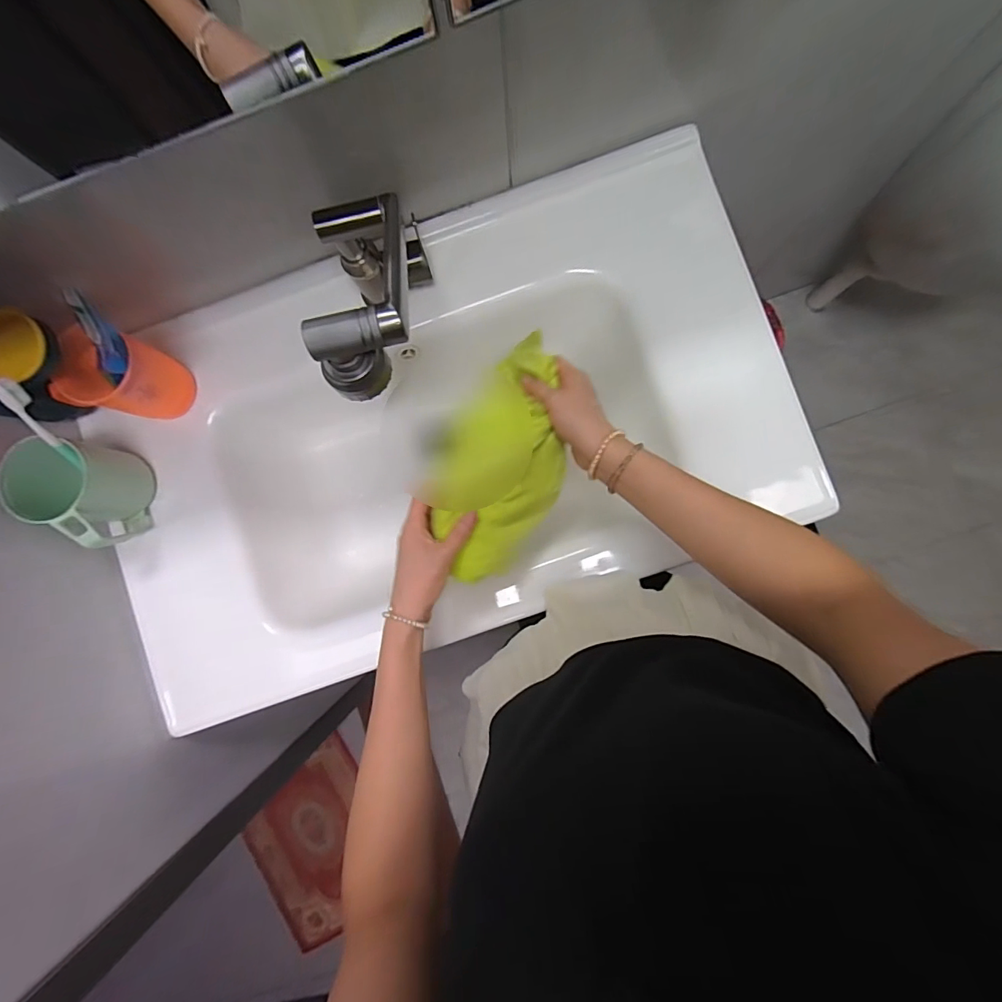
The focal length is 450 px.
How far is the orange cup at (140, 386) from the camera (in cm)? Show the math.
Opposite edges: (60, 361), (197, 389)
True size ~ 15.3 cm
Size in pixels = sqrt((197 - 60)**2 + (389 - 361)**2) = 140 px
Distance from the camera = focal length * true size / size in pixels = 450 * 15.3 / 140 = 49.2 cm
